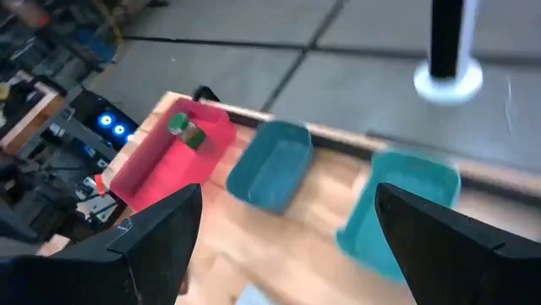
How long is the green-lidded jar? No need to be exact. about 73 mm
Tell me if the green-lidded jar would slide into a 80 mm opening without touching the sides. True or false? true
The pink tray at x=164, y=166 and the green-lidded jar: which one is nearer to the camera? the green-lidded jar
Distance of the pink tray at x=164, y=166 relative to the smooth teal tray at x=427, y=178? No need to be exact. about 535 mm
